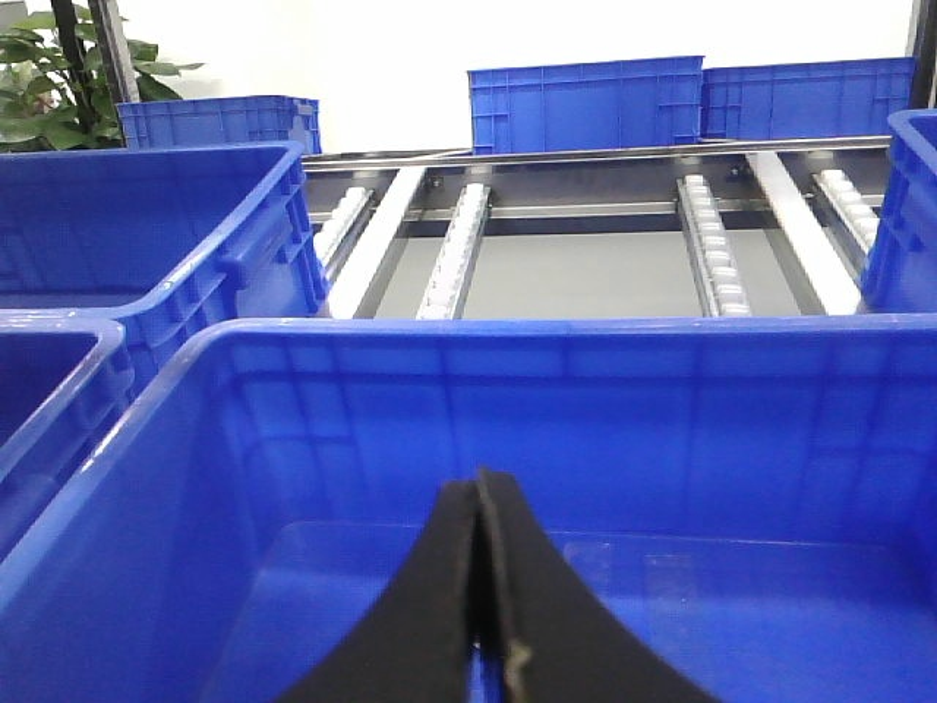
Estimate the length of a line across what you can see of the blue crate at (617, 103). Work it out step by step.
Real span ≈ 37.9 cm
Edge pixels: (473, 114), (699, 99)
Span in the image = √((699 - 473)² + (114 - 99)²) = 226 px
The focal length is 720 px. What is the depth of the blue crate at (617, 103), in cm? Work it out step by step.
Depth = focal length · real span / span in the image = 720 · 37.9 / 226 = 120.7 cm
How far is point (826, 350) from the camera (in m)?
0.359
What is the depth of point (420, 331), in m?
0.386
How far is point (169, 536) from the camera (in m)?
0.363
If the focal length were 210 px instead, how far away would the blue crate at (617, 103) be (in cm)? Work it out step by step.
Depth = focal length · real span / span in the image = 210 · 37.9 / 226 = 35.2 cm
